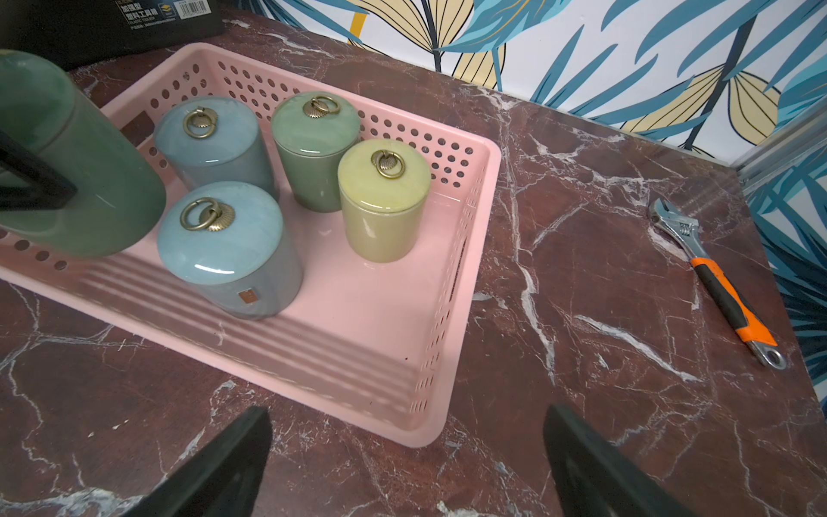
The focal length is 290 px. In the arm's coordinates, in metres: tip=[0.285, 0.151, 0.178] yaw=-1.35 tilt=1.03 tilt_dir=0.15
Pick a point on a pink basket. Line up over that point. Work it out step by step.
Pink basket: pixel (357, 352)
Where the gripper would land: (388, 433)
Error right in the image ≈ -0.024 m
Error up in the image ≈ 0.062 m
Image right, in the arm's axes = (cos(yaw), sin(yaw)) = (cos(-1.35), sin(-1.35)) = (0.219, -0.976)
Image up, in the arm's axes = (-sin(yaw), cos(yaw)) = (0.976, 0.219)
Move = error right × image right + error up × image up = -0.024 × (0.219, -0.976) + 0.062 × (0.976, 0.219) = (0.055, 0.037) m
New position = tip + move = (0.285, 0.151) + (0.055, 0.037) = (0.340, 0.188) m
Distance to move = √(0.055² + 0.037²) = 0.066 m
Already lined up (within 0.02 m)? 0.066 ≥ 0.02, so no
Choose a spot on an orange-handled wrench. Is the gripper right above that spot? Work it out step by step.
Orange-handled wrench: pixel (682, 227)
Where the gripper would land: (388, 433)
Error right in the image ≈ 0.367 m
Error up in the image ≈ 0.220 m
Image right, in the arm's axes = (cos(yaw), sin(yaw)) = (cos(-1.35), sin(-1.35)) = (0.219, -0.976)
Image up, in the arm's axes = (-sin(yaw), cos(yaw)) = (0.976, 0.219)
Move = error right × image right + error up × image up = 0.367 × (0.219, -0.976) + 0.220 × (0.976, 0.219) = (0.295, -0.310) m
New position = tip + move = (0.285, 0.151) + (0.295, -0.310) = (0.580, -0.159) m
Distance to move = √(0.295² + (-0.310)²) = 0.428 m
Lined up (within 0.02 m)? 0.428 ≥ 0.02, so no
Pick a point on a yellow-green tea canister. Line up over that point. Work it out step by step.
Yellow-green tea canister: pixel (383, 171)
Where the gripper would land: (388, 433)
Error right in the image ≈ -0.014 m
Error up in the image ≈ 0.168 m
Image right, in the arm's axes = (cos(yaw), sin(yaw)) = (cos(-1.35), sin(-1.35)) = (0.219, -0.976)
Image up, in the arm's axes = (-sin(yaw), cos(yaw)) = (0.976, 0.219)
Move = error right × image right + error up × image up = -0.014 × (0.219, -0.976) + 0.168 × (0.976, 0.219) = (0.161, 0.050) m
New position = tip + move = (0.285, 0.151) + (0.161, 0.050) = (0.446, 0.201) m
Distance to move = √(0.161² + 0.050²) = 0.169 m
Already lined up (within 0.02 m)? 0.169 ≥ 0.02, so no
